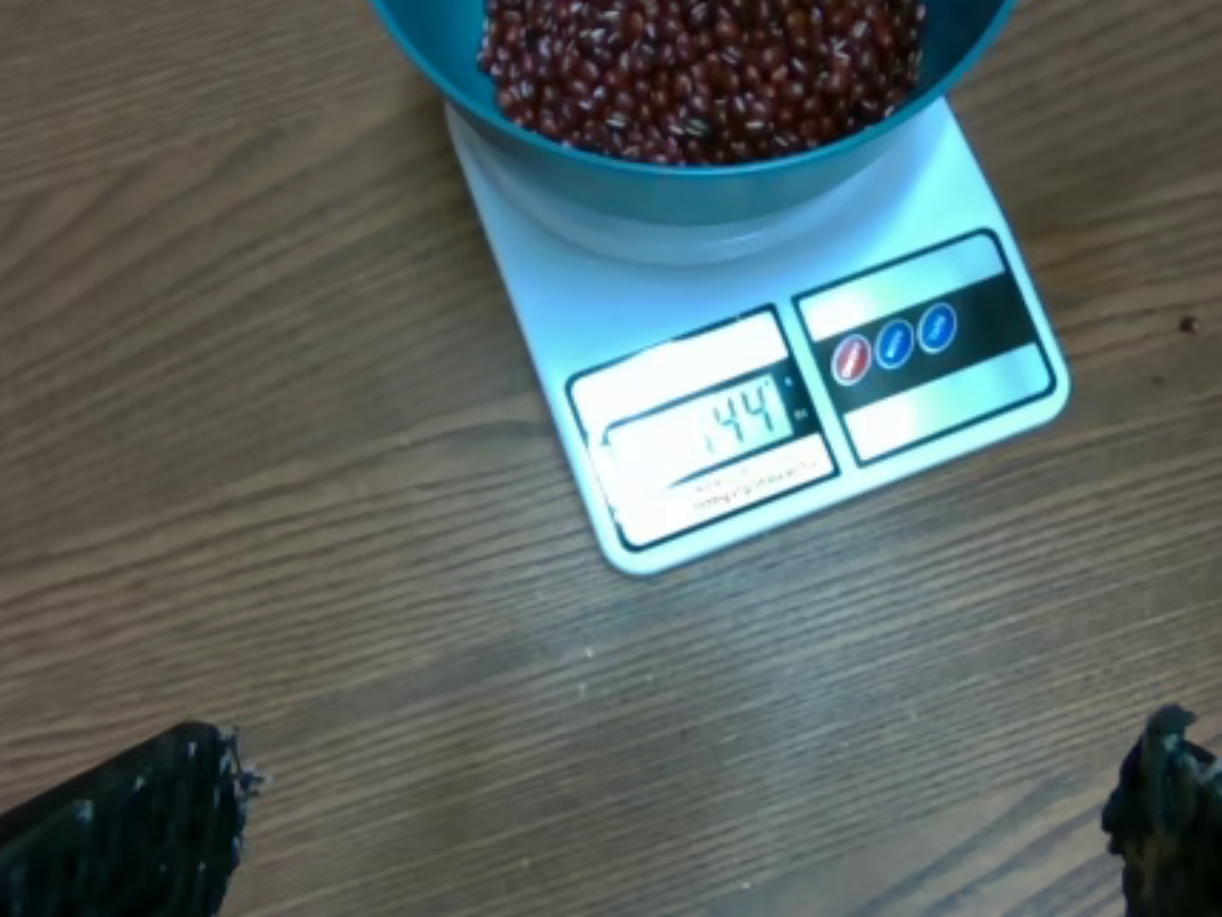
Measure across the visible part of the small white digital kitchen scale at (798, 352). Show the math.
Physical size ~ 15.0 cm
Edge pixels: (533, 352), (984, 181)
Apparent size = sqrt((984 - 533)**2 + (352 - 181)**2) = 482 px
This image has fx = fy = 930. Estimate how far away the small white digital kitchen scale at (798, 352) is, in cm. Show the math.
Depth = focal length * physical size / apparent size = 930 * 15.0 / 482 = 28.9 cm
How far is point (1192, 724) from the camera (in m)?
0.276
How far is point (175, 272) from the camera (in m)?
0.306
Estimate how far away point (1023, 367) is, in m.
0.284
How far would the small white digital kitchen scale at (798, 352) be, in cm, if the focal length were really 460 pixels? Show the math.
Depth = focal length * physical size / apparent size = 460 * 15.0 / 482 = 14.3 cm
